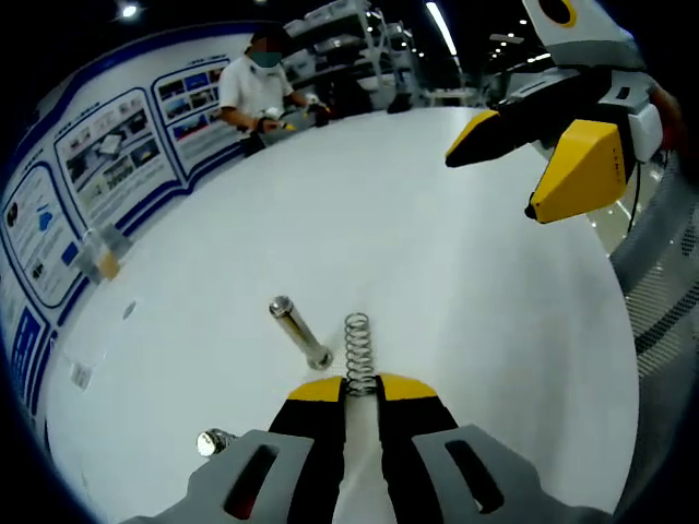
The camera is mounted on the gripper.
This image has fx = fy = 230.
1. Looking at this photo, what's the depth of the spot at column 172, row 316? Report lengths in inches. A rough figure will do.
I'd say 8 inches.
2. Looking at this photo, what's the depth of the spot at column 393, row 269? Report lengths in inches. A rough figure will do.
I'd say 7 inches.
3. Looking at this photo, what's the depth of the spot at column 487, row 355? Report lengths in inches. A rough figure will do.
I'd say 4 inches.
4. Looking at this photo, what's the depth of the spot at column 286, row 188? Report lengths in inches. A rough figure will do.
I'd say 16 inches.
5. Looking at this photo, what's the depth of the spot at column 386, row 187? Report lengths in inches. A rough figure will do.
I'd say 12 inches.
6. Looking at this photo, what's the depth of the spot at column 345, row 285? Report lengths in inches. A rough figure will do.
I'd say 7 inches.
